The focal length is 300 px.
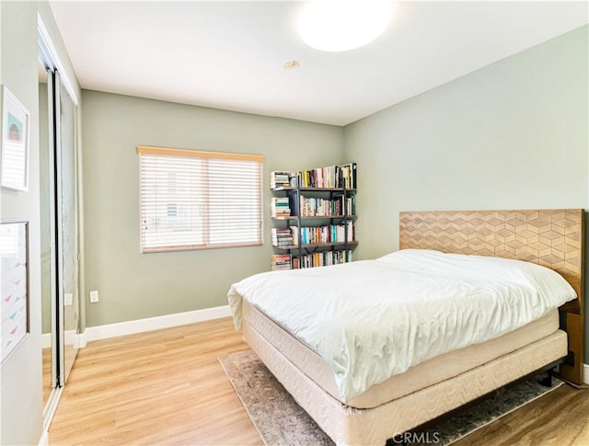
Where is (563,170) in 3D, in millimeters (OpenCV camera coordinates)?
(1969, -384, 2158)

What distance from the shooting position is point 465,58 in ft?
8.00

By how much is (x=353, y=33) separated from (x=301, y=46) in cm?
48

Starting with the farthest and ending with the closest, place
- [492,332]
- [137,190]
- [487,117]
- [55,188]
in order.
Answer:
[137,190], [487,117], [55,188], [492,332]

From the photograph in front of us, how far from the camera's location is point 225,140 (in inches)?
141

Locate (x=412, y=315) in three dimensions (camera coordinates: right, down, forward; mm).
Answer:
(591, 465, 1476)

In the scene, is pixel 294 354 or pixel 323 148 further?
pixel 323 148

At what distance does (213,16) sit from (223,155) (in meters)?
1.78

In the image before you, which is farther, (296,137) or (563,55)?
(296,137)

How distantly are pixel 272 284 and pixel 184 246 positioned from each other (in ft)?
5.59

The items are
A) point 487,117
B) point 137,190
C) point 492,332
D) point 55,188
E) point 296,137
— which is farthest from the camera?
point 296,137

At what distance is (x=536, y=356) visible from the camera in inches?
75.5

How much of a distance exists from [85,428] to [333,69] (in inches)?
122

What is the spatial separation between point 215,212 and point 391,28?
2.54 meters

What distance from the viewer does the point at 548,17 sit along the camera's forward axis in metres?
1.93

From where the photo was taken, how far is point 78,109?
2.78 m

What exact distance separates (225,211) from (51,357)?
6.92 ft

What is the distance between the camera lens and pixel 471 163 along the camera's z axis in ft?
9.02

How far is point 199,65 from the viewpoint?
249 cm

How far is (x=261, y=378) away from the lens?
2.21 meters

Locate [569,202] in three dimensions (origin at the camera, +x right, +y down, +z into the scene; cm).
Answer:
(198, -15, 213)

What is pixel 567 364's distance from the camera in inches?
84.3

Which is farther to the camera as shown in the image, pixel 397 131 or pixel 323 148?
pixel 323 148
